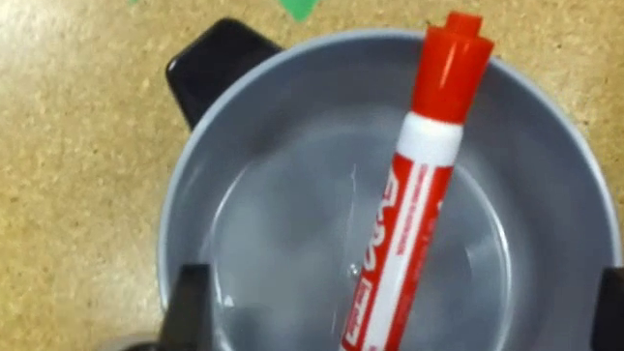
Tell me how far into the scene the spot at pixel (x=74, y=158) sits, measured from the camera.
Approx. 244 millimeters.
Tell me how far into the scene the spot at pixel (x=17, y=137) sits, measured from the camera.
Approx. 244 millimeters.
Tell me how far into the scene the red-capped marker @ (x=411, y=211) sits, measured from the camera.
Approx. 196 millimeters.
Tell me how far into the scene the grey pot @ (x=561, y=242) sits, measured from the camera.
Approx. 226 millimeters.
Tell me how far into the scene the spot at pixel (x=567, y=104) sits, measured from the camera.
Approx. 265 millimeters.
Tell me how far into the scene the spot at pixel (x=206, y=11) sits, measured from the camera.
Approx. 261 millimeters.
